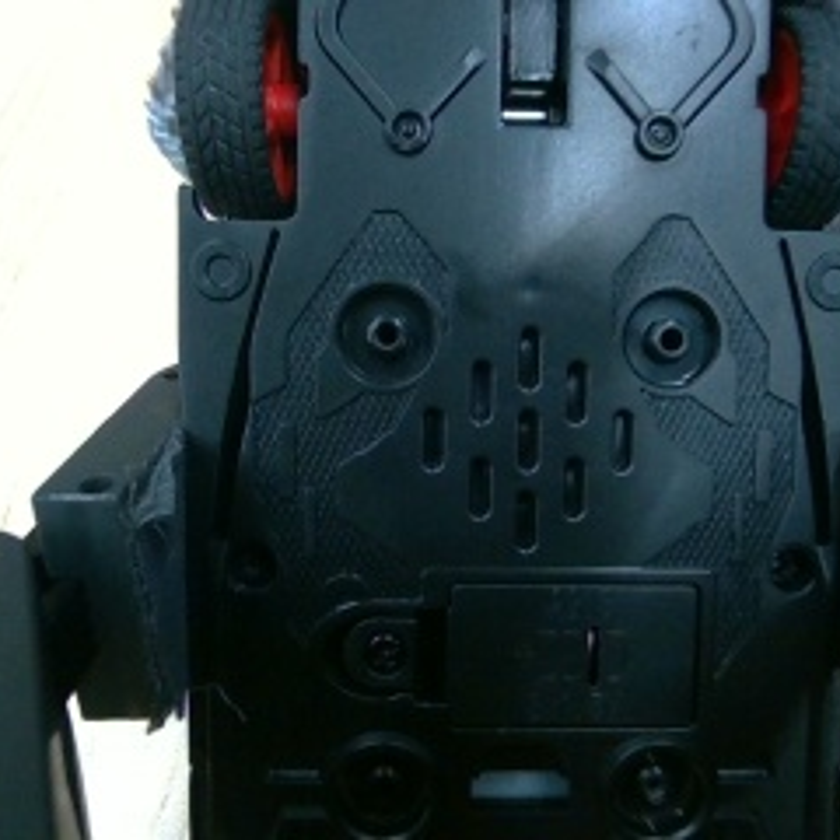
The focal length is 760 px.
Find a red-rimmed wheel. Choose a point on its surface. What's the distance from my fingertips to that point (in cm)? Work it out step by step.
Where the fingertips would meet: at (519, 433), depth ≈ 11.2 cm
Red-rimmed wheel: at (236, 78), depth ≈ 7.7 cm
Ahead = object depth - fingertip depth = 7.7 - 11.2 = -3.5 cm
Right of the fingertips ≈ -3.2 cm
Down from the fingertips ≈ -3.7 cm
Distance = √(ahead² + right² + down²) = √((-3.5)² + (-3.2)² + (-3.7)²) = 6.0 cm
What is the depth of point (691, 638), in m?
0.08
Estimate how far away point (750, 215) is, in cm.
7.9
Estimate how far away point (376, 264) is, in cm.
7.9
